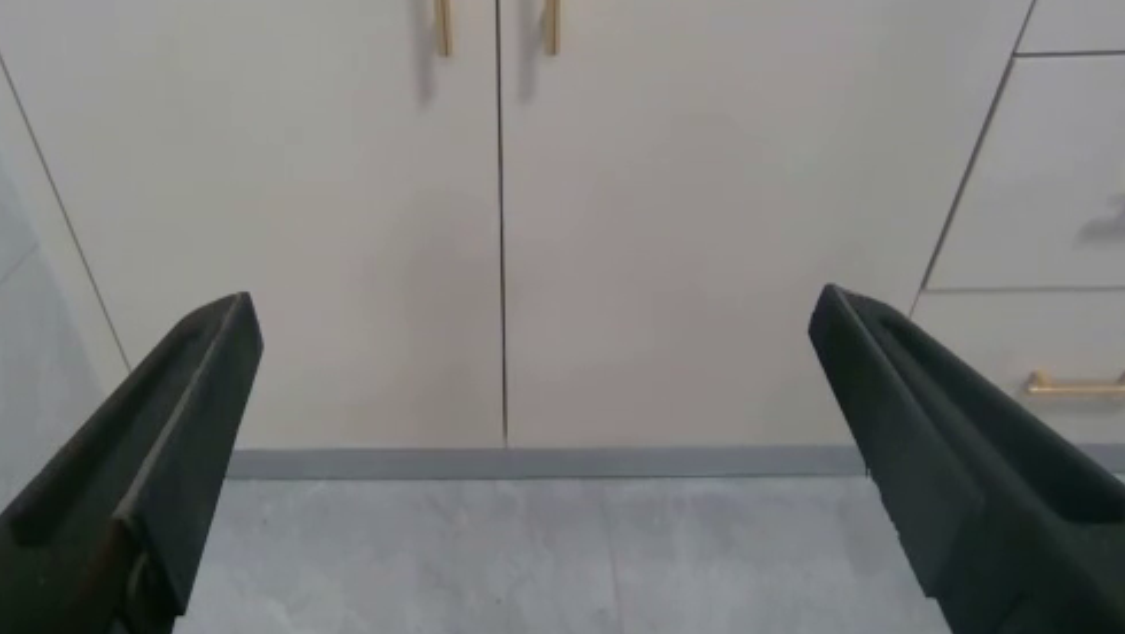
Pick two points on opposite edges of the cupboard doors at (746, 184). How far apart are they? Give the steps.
Real span ~ 37.7 cm
Endpoints: (506, 184), (956, 184)
Span in pixels = 956 - 506 = 450 px
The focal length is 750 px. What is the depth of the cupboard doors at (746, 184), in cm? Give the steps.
Depth = focal length * real span / span in pixels = 750 * 37.7 / 450 = 62.8 cm
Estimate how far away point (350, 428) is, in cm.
82.5
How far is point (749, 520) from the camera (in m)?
0.873
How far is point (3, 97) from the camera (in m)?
0.595
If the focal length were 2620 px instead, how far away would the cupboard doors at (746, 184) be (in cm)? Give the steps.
Depth = focal length * real span / span in pixels = 2620 * 37.7 / 450 = 219.5 cm
